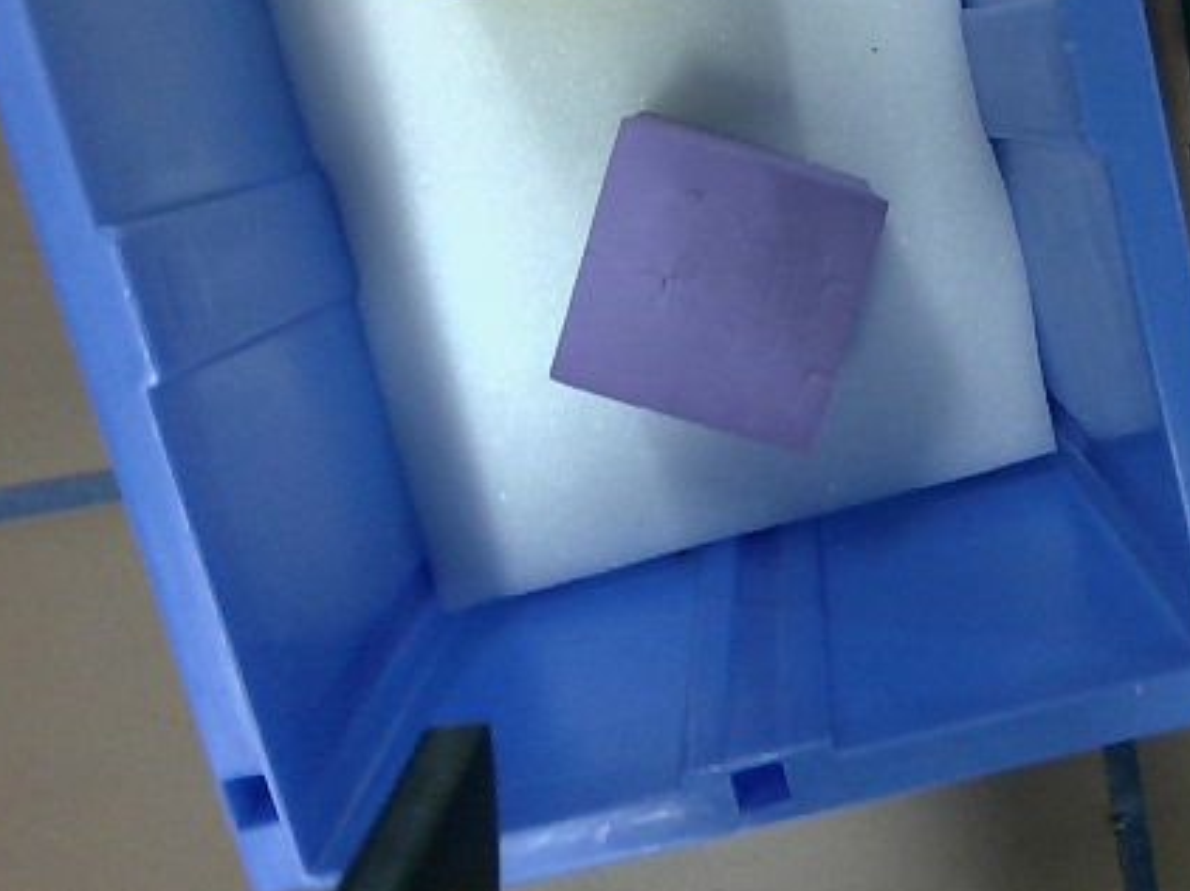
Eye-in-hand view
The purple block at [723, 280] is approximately 6.0 cm in width.
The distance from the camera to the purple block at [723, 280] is 28.0 cm.
